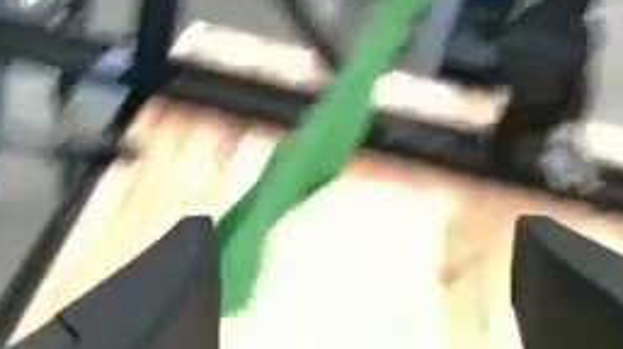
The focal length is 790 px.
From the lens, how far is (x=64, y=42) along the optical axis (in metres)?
0.743

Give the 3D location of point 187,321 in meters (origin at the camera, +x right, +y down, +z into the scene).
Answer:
(-0.014, 0.016, 0.087)

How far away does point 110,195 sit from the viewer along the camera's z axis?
60.6cm

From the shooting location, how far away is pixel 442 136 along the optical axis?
0.768m

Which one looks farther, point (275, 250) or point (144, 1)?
point (144, 1)

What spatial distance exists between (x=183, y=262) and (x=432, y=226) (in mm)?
600

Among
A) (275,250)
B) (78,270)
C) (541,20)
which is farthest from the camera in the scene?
(541,20)

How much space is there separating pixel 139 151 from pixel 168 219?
3.43 inches

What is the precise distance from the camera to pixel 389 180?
0.718m

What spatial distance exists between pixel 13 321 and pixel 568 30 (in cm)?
49.4

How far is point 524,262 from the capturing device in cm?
10.3

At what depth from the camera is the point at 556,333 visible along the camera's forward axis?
0.308 ft

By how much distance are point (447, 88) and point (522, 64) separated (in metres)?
0.183

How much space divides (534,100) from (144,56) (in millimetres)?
361

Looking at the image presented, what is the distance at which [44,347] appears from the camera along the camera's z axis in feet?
0.223

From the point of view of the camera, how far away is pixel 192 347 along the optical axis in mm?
91

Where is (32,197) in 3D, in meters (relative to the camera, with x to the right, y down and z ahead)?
(-0.595, 0.047, 1.666)

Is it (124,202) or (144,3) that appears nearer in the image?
(124,202)

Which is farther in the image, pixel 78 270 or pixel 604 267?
pixel 78 270

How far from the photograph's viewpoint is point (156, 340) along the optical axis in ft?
0.245

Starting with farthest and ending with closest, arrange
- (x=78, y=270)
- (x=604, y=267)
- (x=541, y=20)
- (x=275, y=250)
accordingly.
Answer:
(x=541, y=20) → (x=275, y=250) → (x=78, y=270) → (x=604, y=267)

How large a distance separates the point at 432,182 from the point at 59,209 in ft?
1.105

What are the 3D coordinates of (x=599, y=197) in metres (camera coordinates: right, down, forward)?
(0.275, 0.021, 0.758)
